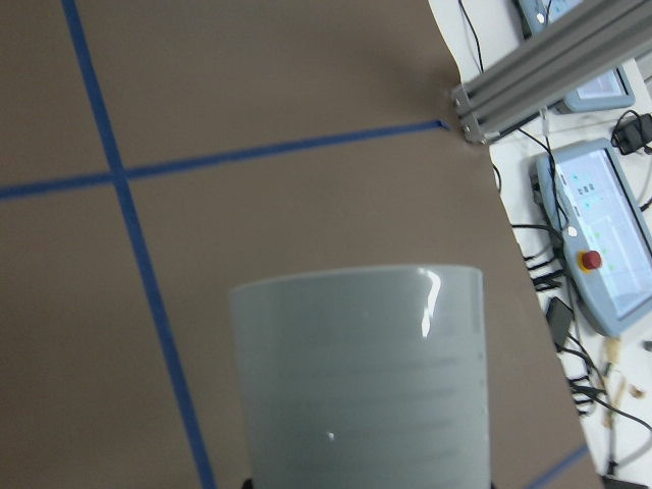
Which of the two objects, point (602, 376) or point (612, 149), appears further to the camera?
point (612, 149)

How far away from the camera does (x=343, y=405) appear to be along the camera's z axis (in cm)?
11.0

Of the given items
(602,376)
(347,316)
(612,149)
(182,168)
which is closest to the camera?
(347,316)

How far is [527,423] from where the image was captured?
49.1 cm

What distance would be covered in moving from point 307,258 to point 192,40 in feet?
0.709

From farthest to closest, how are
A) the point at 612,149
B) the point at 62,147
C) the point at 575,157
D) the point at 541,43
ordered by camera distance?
the point at 612,149, the point at 575,157, the point at 541,43, the point at 62,147

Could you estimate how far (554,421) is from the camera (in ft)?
1.673

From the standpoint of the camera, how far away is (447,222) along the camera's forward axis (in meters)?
0.502

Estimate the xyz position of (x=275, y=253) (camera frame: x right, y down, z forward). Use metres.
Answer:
(-0.044, 0.009, 0.402)

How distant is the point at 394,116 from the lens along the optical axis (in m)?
0.502

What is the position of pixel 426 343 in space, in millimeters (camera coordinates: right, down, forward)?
(24, 24, 113)

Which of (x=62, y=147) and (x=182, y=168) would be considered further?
(x=182, y=168)

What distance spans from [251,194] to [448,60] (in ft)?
1.033

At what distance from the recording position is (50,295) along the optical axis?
0.318 m

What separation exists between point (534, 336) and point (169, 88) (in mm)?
450

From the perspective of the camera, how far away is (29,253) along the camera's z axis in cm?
31.8

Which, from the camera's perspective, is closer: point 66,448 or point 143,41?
point 66,448

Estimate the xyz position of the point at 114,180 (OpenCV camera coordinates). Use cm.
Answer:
(-16.0, -4.7, 35.5)

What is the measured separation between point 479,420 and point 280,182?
325mm

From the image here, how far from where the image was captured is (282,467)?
0.118 metres

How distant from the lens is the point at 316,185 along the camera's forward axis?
43.7 centimetres

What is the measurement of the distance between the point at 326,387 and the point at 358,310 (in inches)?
0.77

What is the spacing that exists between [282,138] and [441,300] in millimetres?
341
